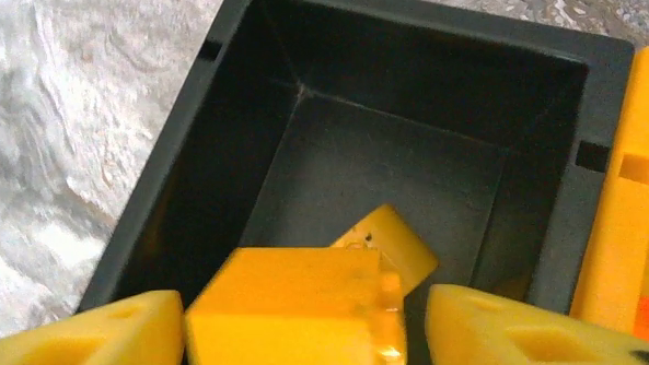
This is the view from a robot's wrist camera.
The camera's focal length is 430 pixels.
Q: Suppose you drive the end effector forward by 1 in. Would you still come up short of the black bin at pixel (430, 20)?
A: yes
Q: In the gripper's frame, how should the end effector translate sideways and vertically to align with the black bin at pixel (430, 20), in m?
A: The in-plane displacement from the gripper axis to the black bin at pixel (430, 20) amounts to 0.038 m right and 0.052 m up.
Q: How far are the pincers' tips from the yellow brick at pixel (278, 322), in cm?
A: Measured from the fingertips, the yellow brick at pixel (278, 322) is 0.8 cm away.
